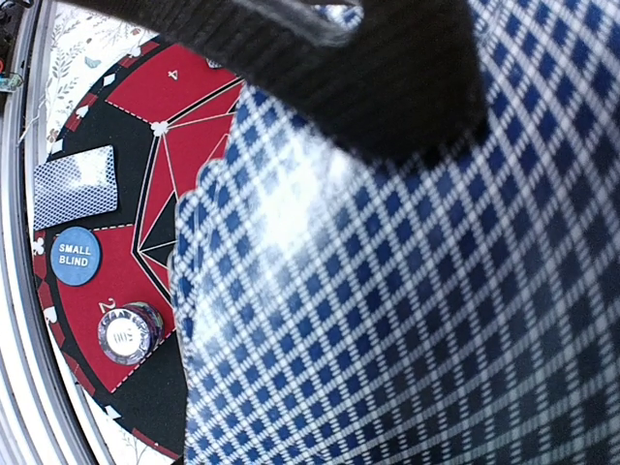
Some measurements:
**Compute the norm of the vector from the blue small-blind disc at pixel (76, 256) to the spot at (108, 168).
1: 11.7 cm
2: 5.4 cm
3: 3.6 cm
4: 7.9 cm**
4

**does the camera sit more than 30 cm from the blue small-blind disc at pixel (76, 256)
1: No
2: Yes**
1

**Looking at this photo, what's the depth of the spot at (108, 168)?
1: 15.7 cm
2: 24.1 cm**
2

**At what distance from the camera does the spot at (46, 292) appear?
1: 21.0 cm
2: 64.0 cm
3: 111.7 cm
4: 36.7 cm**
1

